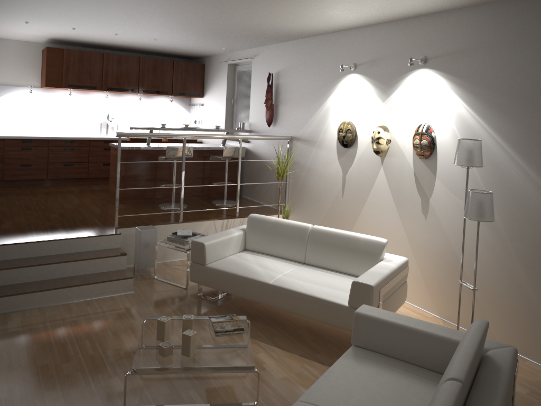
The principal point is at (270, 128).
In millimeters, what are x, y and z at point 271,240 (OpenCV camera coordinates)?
(8, 1098, 4545)

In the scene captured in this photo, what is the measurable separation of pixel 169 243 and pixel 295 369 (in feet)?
6.54

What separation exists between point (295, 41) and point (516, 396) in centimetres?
454

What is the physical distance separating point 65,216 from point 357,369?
4141 mm

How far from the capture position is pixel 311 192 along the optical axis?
5.87 meters

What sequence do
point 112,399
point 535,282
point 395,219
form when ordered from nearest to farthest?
point 112,399
point 535,282
point 395,219

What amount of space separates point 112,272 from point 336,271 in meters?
2.18

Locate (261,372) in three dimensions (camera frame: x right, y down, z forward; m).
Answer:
(-0.06, 1.67, 3.18)

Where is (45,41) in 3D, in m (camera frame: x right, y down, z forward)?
(-3.72, -1.44, 7.64)

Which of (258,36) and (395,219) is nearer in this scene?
(395,219)

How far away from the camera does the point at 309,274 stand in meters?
4.03

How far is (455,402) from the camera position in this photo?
1.72 metres

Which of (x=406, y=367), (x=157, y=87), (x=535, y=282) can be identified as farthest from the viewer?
(x=157, y=87)

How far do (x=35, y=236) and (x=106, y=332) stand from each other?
5.00 feet

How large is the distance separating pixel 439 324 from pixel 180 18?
4024 mm

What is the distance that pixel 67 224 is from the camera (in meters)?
5.12

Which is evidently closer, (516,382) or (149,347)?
(149,347)

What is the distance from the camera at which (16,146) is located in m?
7.15

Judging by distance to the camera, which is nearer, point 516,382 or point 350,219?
point 516,382

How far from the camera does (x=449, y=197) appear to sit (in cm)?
416

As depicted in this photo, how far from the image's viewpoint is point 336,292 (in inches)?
144

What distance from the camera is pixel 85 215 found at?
5578mm

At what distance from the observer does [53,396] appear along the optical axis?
9.21ft
